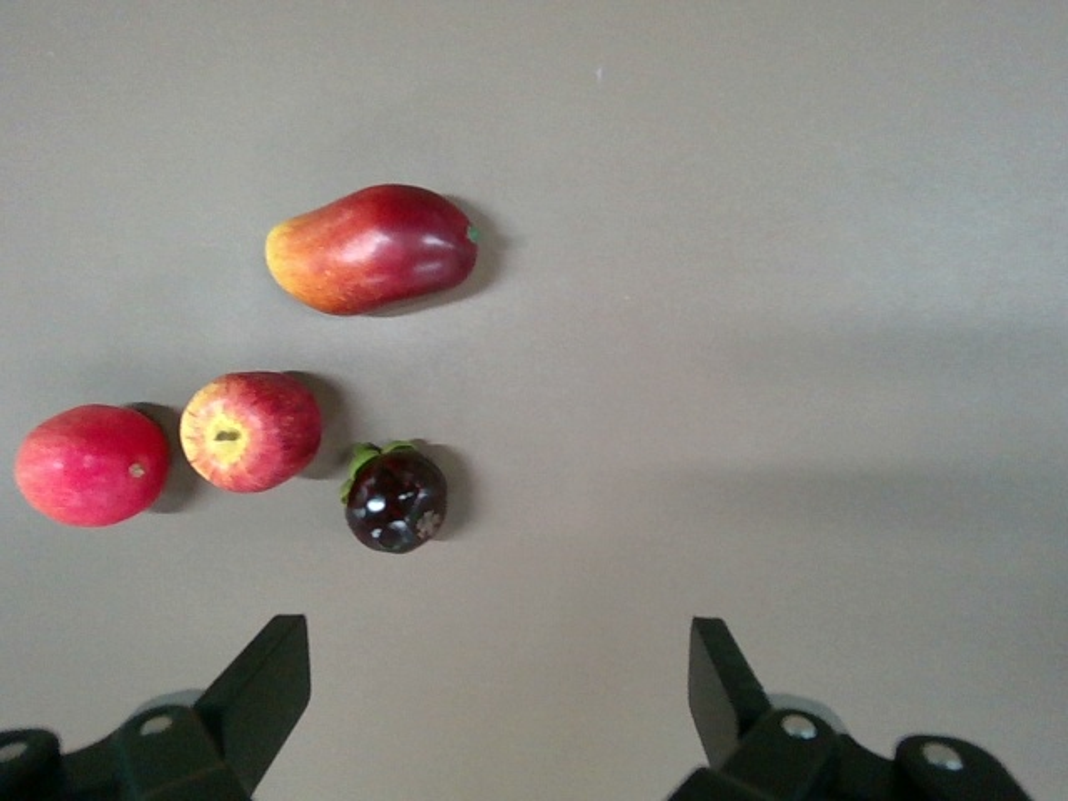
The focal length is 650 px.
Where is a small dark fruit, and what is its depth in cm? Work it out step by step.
Position in the image: (394, 501)
Opposite edges: (352, 529), (441, 470)
Span in the image = √((441 − 352)² + (529 − 470)²) = 107 px
Physical span ≈ 6.0 cm
Distance from the camera = focal length × physical span ÷ span in the image = 650 × 6.0 ÷ 107 = 36.4 cm
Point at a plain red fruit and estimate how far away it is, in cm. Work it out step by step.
Position in the image: (94, 463)
Opposite edges: (92, 404), (92, 526)
Span in the image = 526 − 404 = 122 px
Physical span ≈ 7.4 cm
Distance from the camera = focal length × physical span ÷ span in the image = 650 × 7.4 ÷ 122 = 39.4 cm
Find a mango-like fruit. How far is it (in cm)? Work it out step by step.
Position in the image: (371, 247)
Opposite edges: (273, 277), (469, 221)
Span in the image = √((469 − 273)² + (277 − 221)²) = 204 px
Physical span ≈ 11.3 cm
Distance from the camera = focal length × physical span ÷ span in the image = 650 × 11.3 ÷ 204 = 36.0 cm
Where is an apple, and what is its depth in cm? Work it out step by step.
Position in the image: (251, 433)
Opposite edges: (245, 372), (258, 492)
Span in the image = √((258 − 245)² + (492 − 372)²) = 121 px
Physical span ≈ 6.8 cm
Distance from the camera = focal length × physical span ÷ span in the image = 650 × 6.8 ÷ 121 = 36.5 cm
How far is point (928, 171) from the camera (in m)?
0.339
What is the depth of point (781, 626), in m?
0.387
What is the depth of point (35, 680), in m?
0.482
